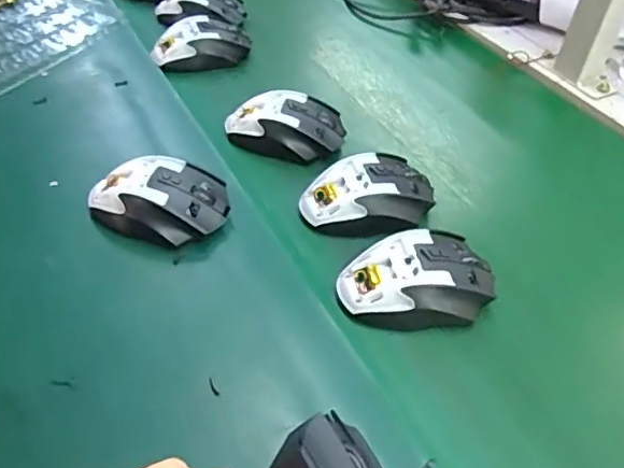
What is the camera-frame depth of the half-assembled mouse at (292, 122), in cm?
59.6
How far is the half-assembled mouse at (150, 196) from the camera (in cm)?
49.8
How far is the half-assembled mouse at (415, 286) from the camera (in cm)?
44.6
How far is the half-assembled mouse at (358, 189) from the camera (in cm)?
51.8
